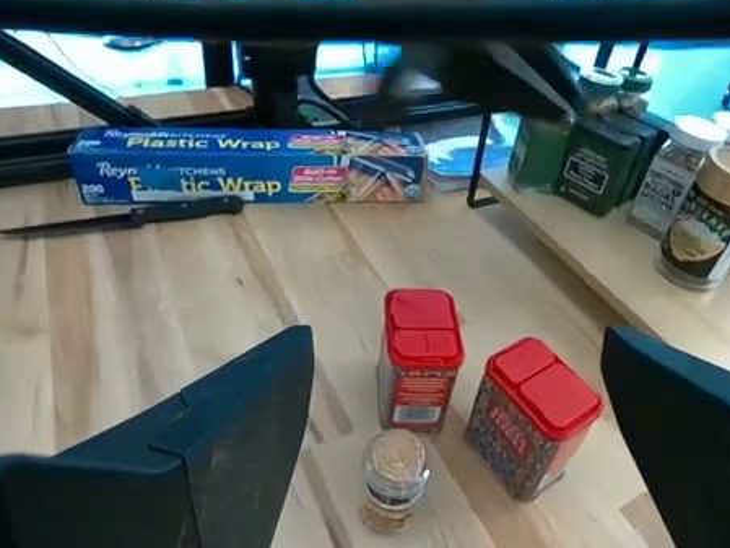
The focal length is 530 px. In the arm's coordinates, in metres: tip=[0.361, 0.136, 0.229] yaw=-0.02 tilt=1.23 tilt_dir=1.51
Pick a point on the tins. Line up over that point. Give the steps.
Tins: at (421, 353)
Where the gripper would land: below the picture
Error right in the picture ≈ 0.012 m
Error up in the picture ≈ 0.136 m
Picture right, in the arm's axes = (cos(yaw), sin(yaw)) = (cos(-0.02), sin(-0.02)) = (1.000, -0.020)
Picture up, in the arm's axes = (-sin(yaw), cos(yaw)) = (0.020, 1.000)
Move = error right * picture right + error up * picture up = 0.012 * (1.000, -0.020) + 0.136 * (0.020, 1.000) = (0.015, 0.136) m
Target = tip + move = (0.361, 0.136) + (0.015, 0.136) = (0.376, 0.272) m
Length of the move = sqrt(0.015^2 + 0.136^2) = 0.137 m
Lined up already (within 0.02 m)? 0.137 >= 0.02, so no
